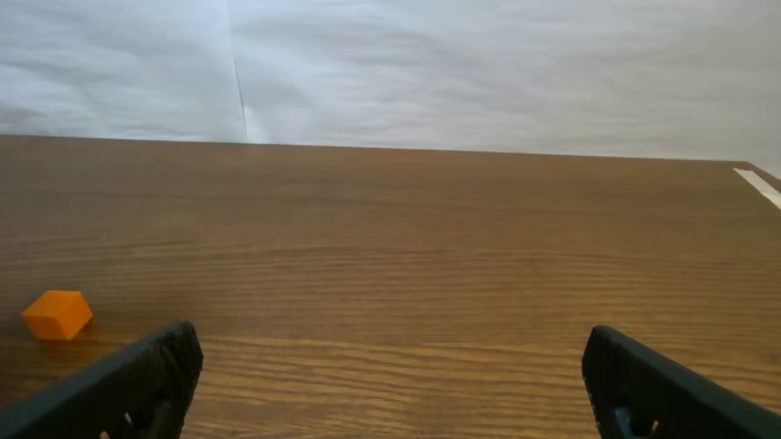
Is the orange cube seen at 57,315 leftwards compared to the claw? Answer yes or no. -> yes
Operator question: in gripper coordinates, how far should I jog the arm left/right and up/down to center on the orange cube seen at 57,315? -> left 24.8 cm; down 12.5 cm
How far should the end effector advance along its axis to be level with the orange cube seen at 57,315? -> 14.9 cm
